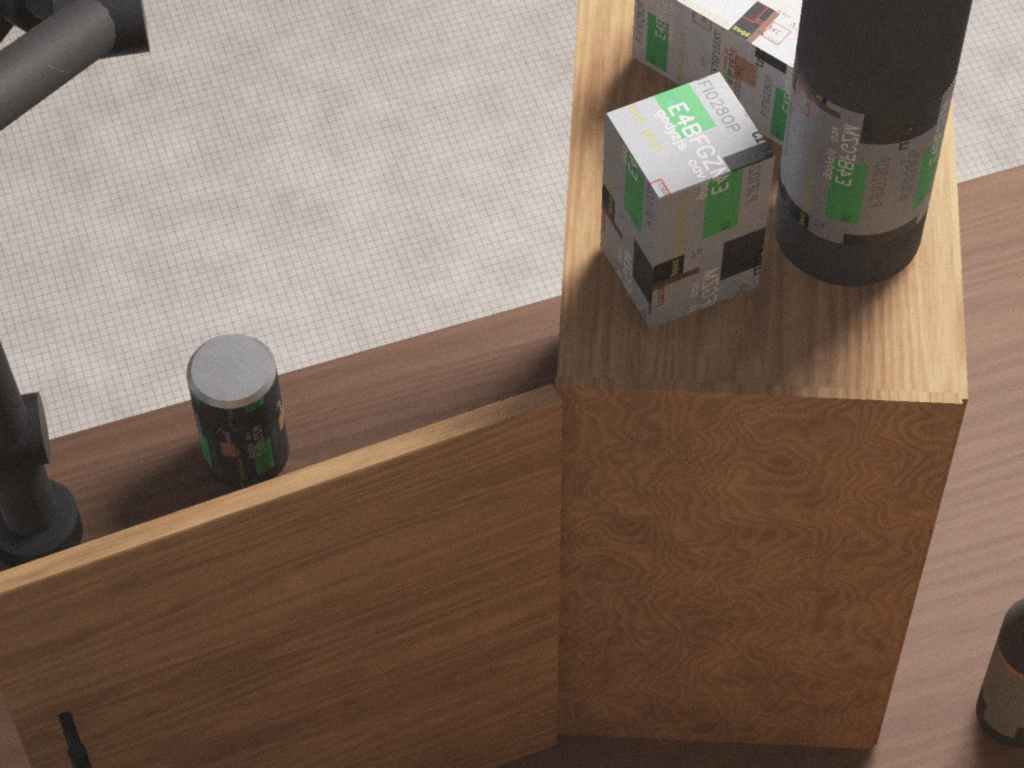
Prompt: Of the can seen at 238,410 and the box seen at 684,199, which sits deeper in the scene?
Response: the can

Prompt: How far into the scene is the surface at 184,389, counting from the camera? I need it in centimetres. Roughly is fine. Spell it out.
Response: two hundred eighty-five centimetres

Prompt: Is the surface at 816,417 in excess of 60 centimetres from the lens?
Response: yep

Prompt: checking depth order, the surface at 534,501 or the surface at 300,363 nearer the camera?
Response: the surface at 534,501

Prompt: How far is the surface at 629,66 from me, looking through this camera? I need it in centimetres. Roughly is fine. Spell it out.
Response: one hundred fifty-five centimetres

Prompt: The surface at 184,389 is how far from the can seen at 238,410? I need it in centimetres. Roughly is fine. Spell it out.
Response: one hundred five centimetres

